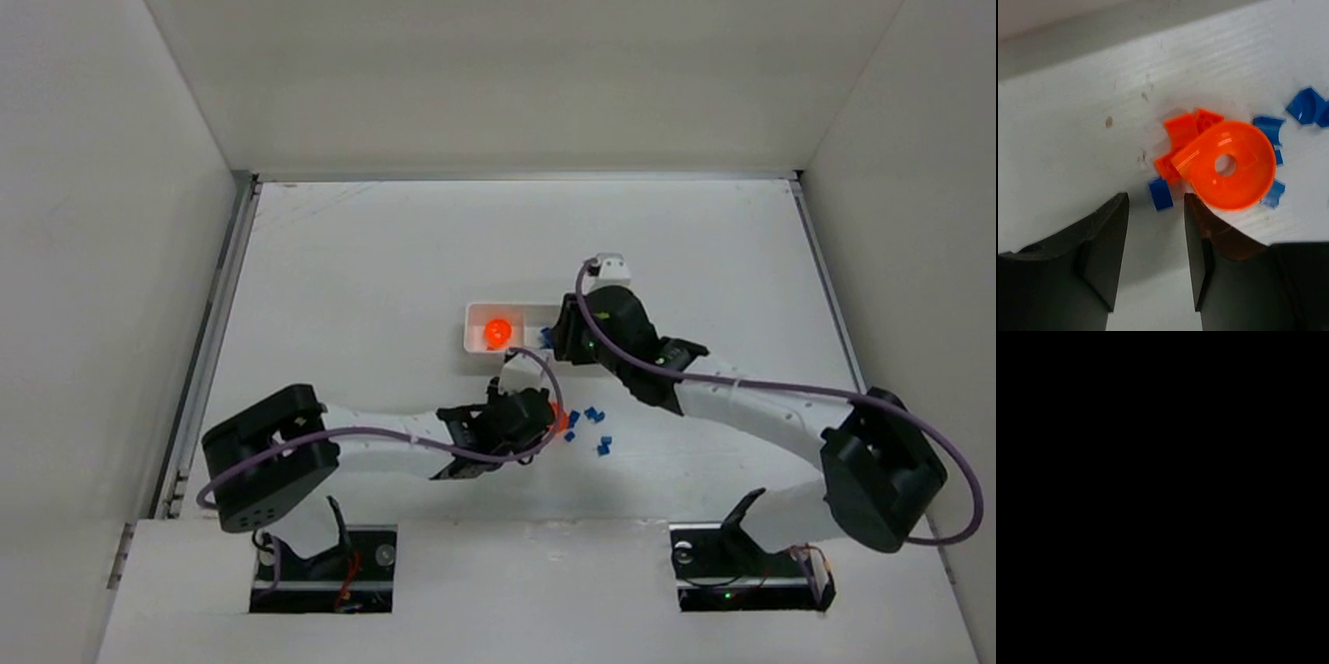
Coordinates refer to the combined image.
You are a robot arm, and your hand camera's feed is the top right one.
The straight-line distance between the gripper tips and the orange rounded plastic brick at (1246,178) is 4.9 cm.
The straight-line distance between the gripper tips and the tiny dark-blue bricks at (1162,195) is 0.8 cm.
